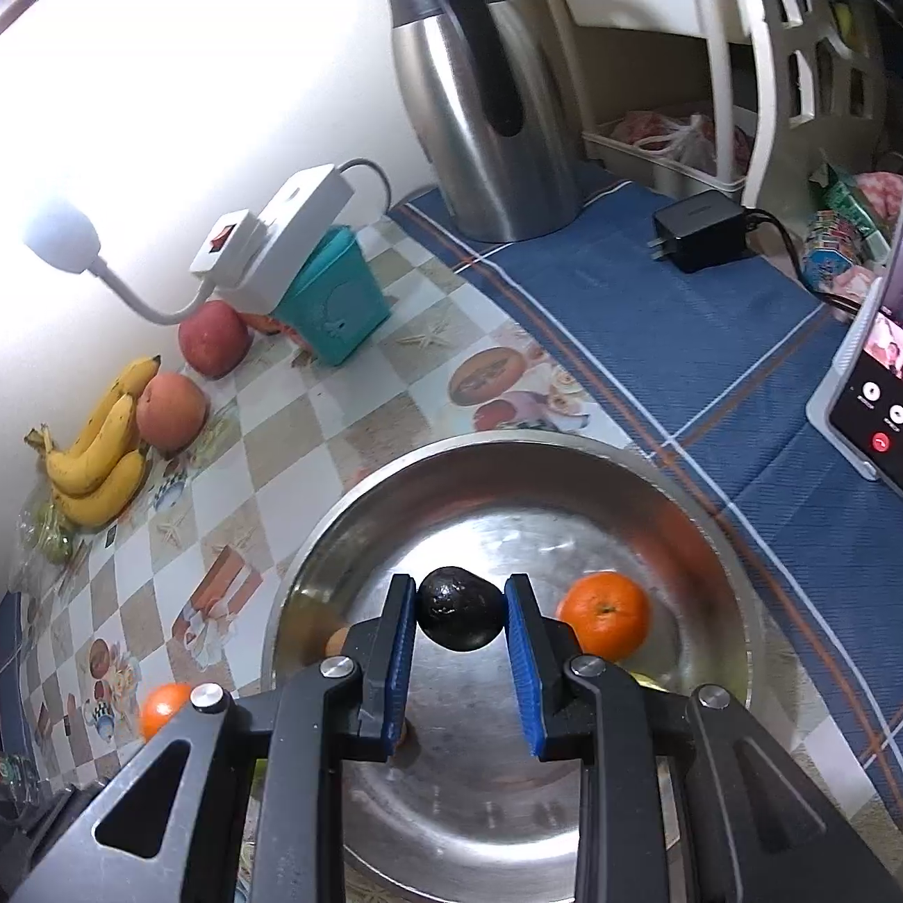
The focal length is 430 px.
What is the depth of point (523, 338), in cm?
26.7
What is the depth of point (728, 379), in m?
0.21
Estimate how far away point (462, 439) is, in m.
0.21
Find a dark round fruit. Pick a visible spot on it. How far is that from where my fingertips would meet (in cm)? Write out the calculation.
Where the fingertips would meet: at (458, 595), depth: about 12.9 cm
Dark round fruit: at (462, 609), depth: about 10.9 cm
Ahead = object depth - fingertip depth = 10.9 - 12.9 = -2.0 cm
Right of the fingertips: about 0.1 cm
Down from the fingertips: about -0.2 cm
Distance = sqrt(ahead^2 + right^2 + down^2) = sqrt((-2.0)^2 + 0.1^2 + (-0.2)^2) = 2.0 cm
